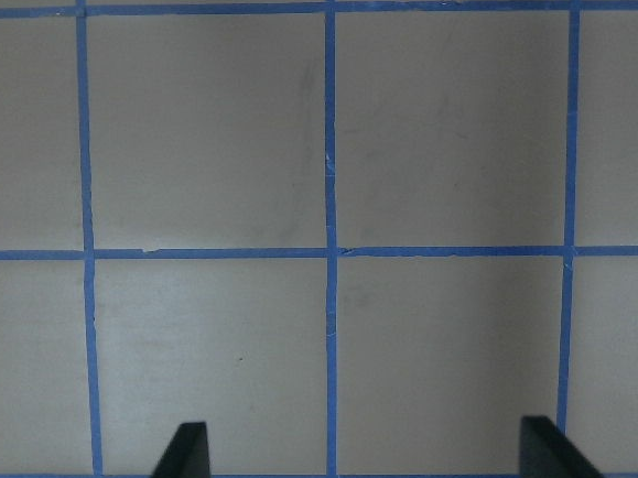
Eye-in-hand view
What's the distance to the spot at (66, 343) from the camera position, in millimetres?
528 mm.
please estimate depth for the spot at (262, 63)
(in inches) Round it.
20 in.
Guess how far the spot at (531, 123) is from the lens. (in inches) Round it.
20 in.
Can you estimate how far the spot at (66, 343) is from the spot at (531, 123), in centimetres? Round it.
52 cm.
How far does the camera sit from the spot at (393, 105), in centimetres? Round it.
50 cm.
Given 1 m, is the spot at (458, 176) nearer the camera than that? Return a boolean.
True
